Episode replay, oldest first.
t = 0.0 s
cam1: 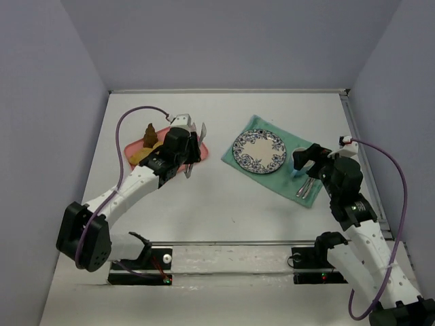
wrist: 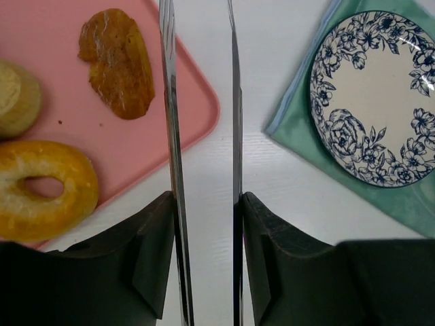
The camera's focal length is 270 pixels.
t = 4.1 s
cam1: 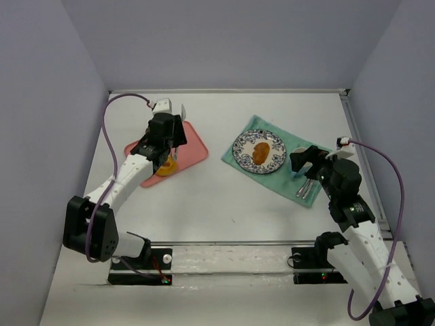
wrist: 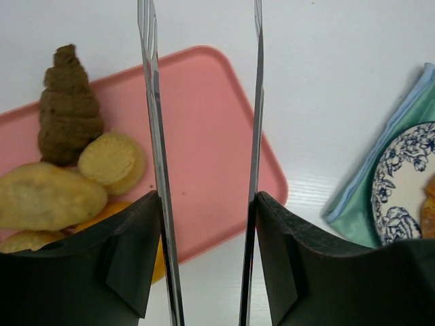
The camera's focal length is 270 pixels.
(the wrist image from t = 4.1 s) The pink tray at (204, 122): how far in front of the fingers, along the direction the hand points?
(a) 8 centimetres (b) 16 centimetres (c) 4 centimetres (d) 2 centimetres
(b) 16 centimetres
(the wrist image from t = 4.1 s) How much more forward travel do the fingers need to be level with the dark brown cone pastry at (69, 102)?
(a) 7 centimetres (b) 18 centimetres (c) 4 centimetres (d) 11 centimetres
(d) 11 centimetres
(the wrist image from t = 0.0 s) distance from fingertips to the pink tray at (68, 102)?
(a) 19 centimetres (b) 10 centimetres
(a) 19 centimetres
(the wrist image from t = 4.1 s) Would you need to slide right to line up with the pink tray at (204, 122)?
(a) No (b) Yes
(a) No
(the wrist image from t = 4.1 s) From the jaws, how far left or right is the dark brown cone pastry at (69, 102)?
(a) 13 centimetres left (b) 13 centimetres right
(a) 13 centimetres left
